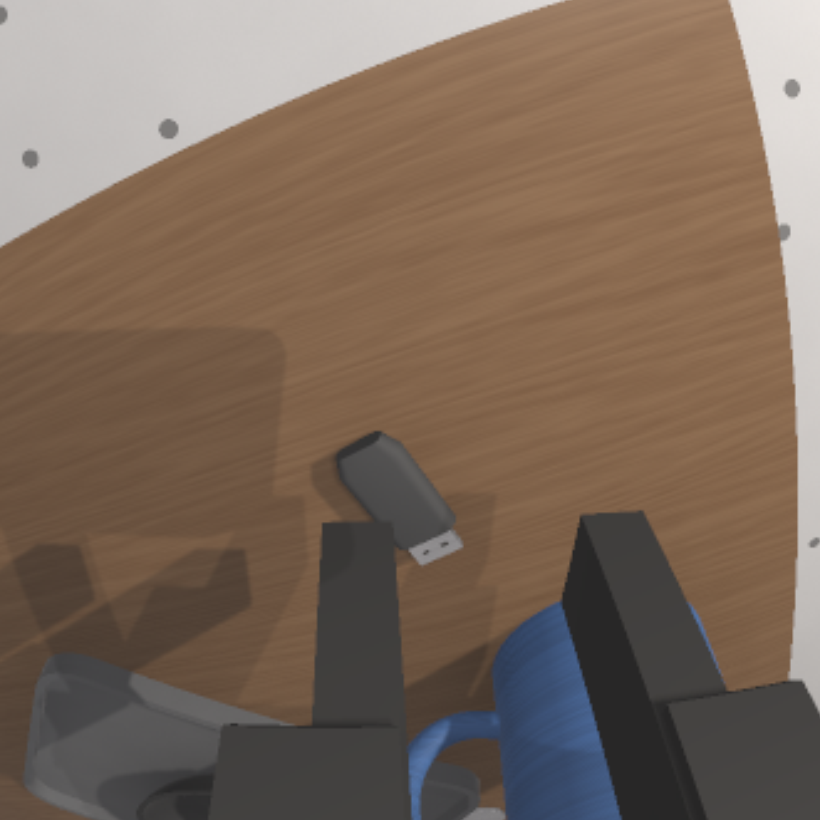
lateral move to align with the plug:
left by 0.01 metres
approach-axis distance from the jaw tips to the coin:
0.06 metres
jaw alignment to the coin:
right by 0.04 metres, down by 0.24 metres
